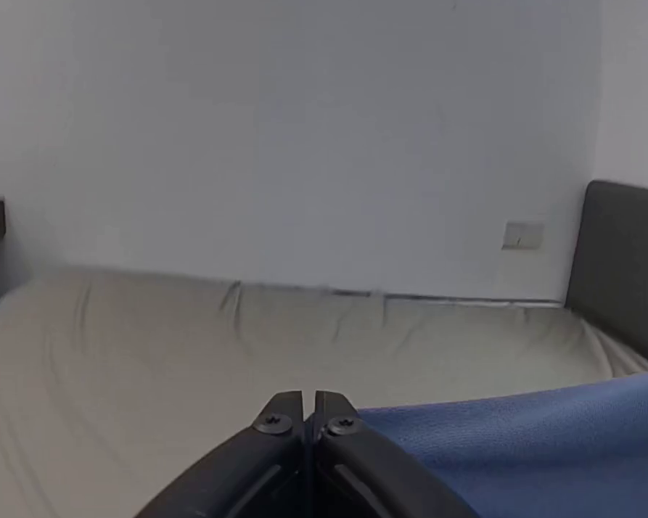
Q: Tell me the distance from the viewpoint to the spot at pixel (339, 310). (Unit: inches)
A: 51.2 in
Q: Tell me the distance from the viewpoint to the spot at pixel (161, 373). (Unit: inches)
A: 33.7 in
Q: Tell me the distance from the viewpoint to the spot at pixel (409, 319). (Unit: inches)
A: 50.7 in
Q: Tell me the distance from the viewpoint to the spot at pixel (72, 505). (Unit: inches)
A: 18.6 in
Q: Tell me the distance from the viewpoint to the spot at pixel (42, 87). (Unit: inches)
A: 46.0 in
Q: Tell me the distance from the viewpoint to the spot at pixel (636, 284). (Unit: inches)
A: 43.1 in
